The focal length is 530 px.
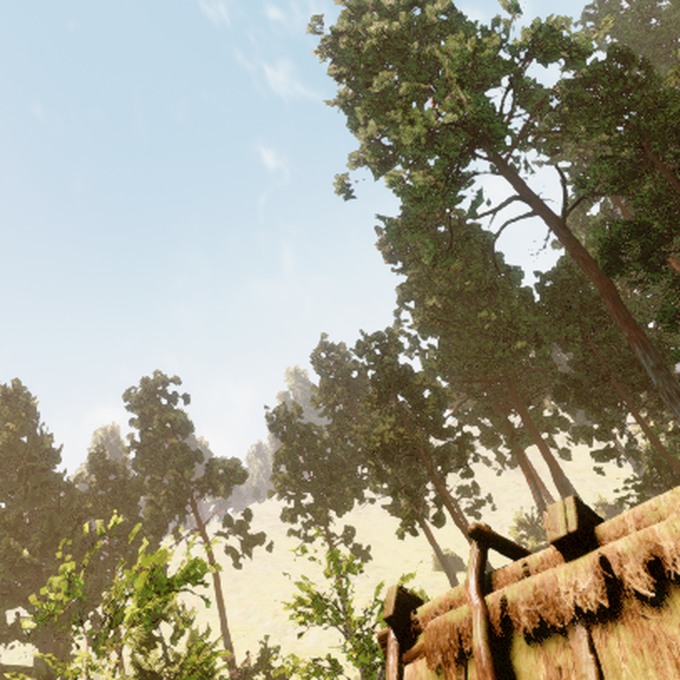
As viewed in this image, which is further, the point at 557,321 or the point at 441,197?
the point at 557,321

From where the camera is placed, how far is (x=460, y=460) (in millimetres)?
43332

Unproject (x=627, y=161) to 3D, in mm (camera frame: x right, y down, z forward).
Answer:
(16830, -10845, 33827)

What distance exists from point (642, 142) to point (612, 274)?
8.80 m

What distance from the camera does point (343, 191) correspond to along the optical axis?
142 ft

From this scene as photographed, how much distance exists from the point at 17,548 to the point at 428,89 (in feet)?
154

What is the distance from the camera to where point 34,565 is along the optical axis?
132ft

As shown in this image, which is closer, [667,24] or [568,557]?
[568,557]

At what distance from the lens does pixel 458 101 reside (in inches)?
1436

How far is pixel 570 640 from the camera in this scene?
3942 millimetres

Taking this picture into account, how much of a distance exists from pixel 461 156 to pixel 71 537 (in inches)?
1668

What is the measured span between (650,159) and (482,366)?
19052mm

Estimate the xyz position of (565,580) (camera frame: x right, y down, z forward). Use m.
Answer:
(1.53, 1.67, 4.09)

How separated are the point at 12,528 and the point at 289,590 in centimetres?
4119

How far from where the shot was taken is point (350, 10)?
46.8m

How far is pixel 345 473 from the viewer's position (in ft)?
168

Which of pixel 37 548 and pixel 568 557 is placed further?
pixel 37 548

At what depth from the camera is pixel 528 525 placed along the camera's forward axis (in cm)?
6900

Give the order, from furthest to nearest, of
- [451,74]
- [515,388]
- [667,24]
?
1. [667,24]
2. [515,388]
3. [451,74]

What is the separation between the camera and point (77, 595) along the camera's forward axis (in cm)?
1875

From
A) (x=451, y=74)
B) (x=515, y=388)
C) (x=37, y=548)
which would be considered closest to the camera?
(x=451, y=74)

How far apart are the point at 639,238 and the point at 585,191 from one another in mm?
11965

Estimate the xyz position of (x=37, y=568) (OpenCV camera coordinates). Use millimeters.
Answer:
(-24871, 18587, 41960)
